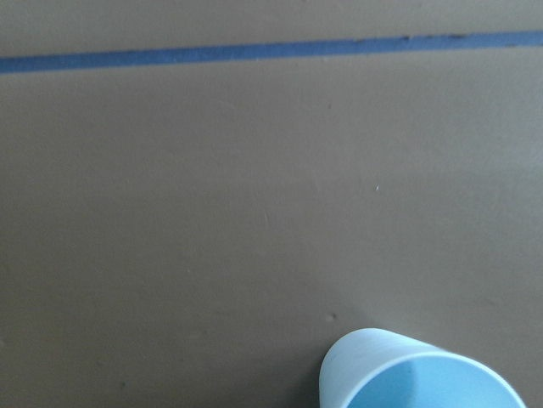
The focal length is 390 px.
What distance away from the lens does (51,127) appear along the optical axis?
0.231 metres

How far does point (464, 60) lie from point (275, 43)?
0.382 ft

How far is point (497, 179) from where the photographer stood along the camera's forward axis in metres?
0.236

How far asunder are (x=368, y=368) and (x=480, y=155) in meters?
0.153

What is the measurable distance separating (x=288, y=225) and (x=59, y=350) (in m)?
0.146

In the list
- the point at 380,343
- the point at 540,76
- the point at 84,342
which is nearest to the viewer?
the point at 380,343

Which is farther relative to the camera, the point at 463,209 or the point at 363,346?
the point at 463,209

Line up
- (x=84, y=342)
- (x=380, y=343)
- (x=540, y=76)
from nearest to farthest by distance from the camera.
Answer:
(x=380, y=343) → (x=84, y=342) → (x=540, y=76)

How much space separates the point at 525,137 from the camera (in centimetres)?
23.9

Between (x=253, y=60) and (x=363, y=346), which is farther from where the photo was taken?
(x=253, y=60)

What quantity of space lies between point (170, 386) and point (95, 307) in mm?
61

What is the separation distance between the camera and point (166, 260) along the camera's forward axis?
22.6cm

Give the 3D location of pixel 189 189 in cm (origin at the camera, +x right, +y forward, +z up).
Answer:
(-4.8, 23.0, 1.0)

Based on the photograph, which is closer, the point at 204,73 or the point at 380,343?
the point at 380,343

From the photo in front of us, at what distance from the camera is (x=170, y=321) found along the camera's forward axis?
0.223 m

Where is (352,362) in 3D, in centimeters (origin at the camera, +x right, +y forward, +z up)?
(3.5, 17.3, -6.8)

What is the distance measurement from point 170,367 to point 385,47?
22.6 cm

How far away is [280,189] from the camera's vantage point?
0.232 m

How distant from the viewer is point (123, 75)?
9.25 inches

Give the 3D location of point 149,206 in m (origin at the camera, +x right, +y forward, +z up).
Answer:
(-0.071, 0.229, 0.000)

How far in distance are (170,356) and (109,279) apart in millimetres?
55

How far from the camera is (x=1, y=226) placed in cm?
22.5

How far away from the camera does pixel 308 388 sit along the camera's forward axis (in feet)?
0.729
